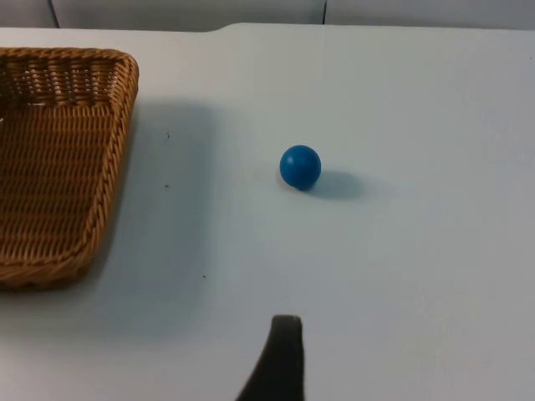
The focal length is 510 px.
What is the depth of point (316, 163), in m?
0.508
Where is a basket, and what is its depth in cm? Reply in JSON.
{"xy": [50, 167], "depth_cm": 53.4}
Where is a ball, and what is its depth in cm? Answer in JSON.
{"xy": [300, 165], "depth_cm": 50.2}
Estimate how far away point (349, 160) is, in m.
0.565
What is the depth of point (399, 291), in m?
0.454
